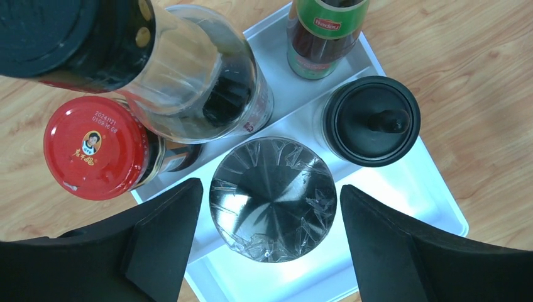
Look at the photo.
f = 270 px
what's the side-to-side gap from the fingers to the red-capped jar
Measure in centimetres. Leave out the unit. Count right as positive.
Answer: -10.1
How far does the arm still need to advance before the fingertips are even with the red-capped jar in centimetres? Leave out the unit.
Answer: 2.2
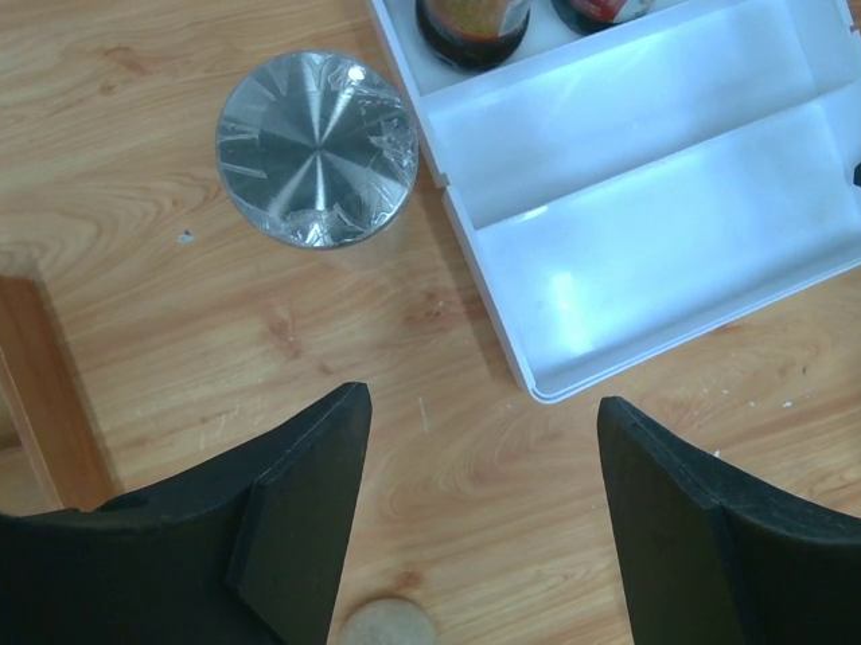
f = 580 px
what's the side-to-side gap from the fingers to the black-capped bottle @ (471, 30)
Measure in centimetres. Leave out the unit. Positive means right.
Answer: -1.1
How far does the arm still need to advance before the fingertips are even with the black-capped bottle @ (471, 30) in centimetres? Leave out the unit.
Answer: 24.4
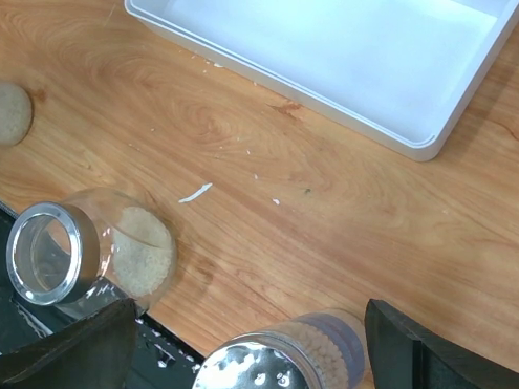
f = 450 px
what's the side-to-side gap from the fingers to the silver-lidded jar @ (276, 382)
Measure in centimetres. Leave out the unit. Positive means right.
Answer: 1.0
